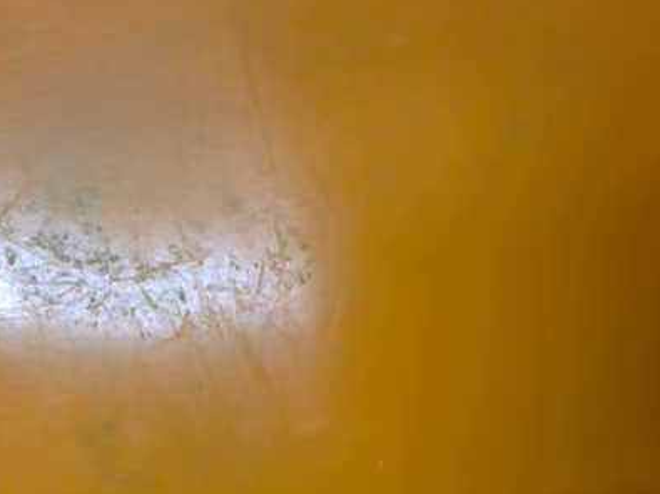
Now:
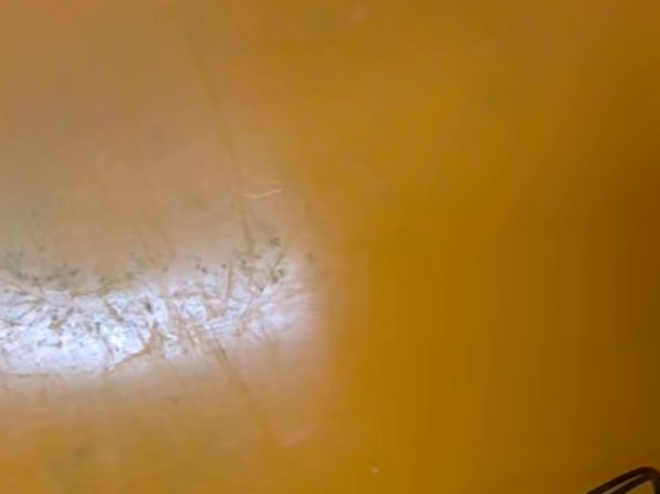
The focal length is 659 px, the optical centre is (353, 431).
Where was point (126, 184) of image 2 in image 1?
[170, 180]
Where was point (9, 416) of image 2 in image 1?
[42, 388]
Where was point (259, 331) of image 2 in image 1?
[284, 327]
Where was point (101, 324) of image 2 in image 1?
[135, 309]
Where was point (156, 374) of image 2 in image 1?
[184, 360]
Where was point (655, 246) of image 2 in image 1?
[658, 278]
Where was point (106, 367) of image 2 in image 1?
[137, 349]
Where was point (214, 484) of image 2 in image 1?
[230, 466]
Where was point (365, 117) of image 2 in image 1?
[399, 137]
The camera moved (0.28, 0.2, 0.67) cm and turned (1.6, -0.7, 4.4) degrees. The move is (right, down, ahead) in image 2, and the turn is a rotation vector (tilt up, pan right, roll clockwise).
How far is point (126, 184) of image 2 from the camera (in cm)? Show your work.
Same point in image 1: (170, 180)
Lens distortion: small
With the camera's turn undone = (170, 180) rotated by (-1.6, 0.7, -4.4) degrees = (163, 216)
Parallax in x = 163 − 126 = 37 px
Pixels from centre = 163 − 353 = -190 px
Depth = (focal length × move right − pixels from centre × move ahead) ÷ parallax = (659 × 0.28 − (-190) × 0.67) ÷ 37 = (184.52 − (-127.3)) ÷ 37 = 311.82 ÷ 37 = 8.4 cm
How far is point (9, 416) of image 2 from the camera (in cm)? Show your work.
Same point in image 1: (42, 388)
Lens distortion: small
With the camera's turn undone = (42, 388) rotated by (-1.6, 0.7, -4.4) degrees = (50, 430)
Parallax in x = 50 − 9 = 41 px
Pixels from centre = 50 − 353 = -303 px
Depth = (focal length × move right − pixels from centre × move ahead) ÷ parallax = (659 × 0.28 − (-303) × 0.67) ÷ 41 = (184.52 − (-203.01)) ÷ 41 = 387.53 ÷ 41 = 9.5 cm
